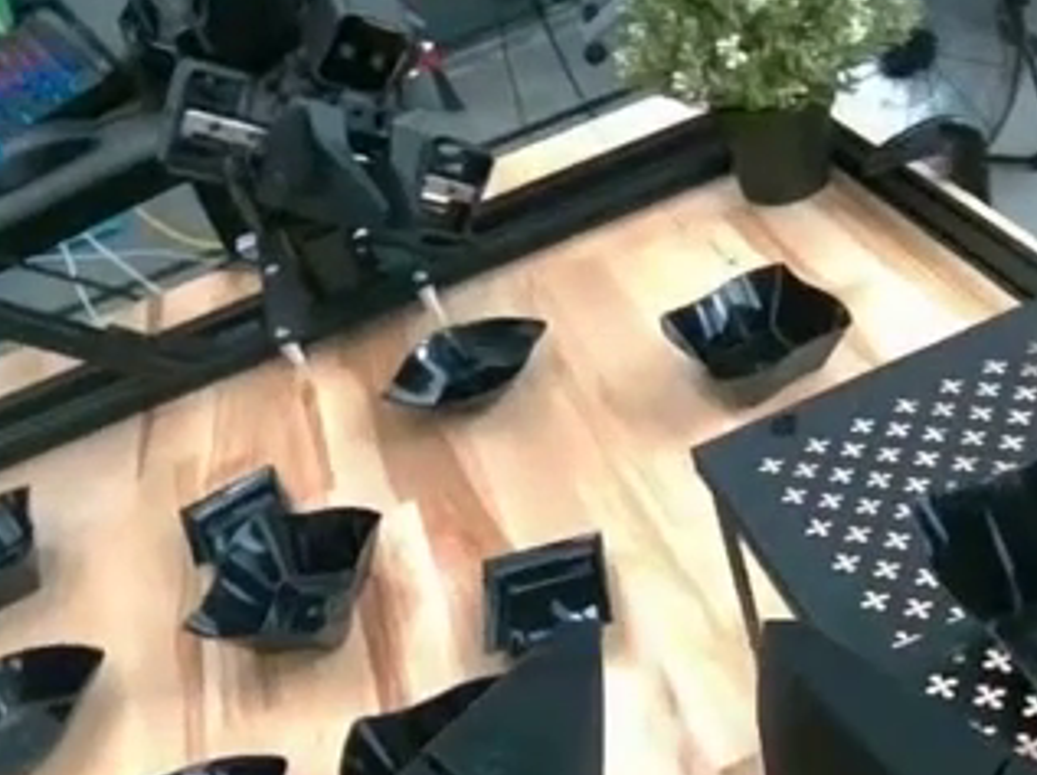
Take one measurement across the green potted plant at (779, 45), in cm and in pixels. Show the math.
Physical size ≈ 16.4 cm
Endpoints: (619, 45), (884, 45)
Size in the image = 884 - 619 = 265 px
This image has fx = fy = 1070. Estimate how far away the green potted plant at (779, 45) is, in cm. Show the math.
Depth = focal length · physical size / size in the image = 1070 · 16.4 / 265 = 66.2 cm
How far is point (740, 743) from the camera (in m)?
0.44
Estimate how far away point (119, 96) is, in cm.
111.6
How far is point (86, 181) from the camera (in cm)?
100.8
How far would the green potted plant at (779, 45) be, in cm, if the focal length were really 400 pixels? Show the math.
Depth = focal length · physical size / size in the image = 400 · 16.4 / 265 = 24.8 cm
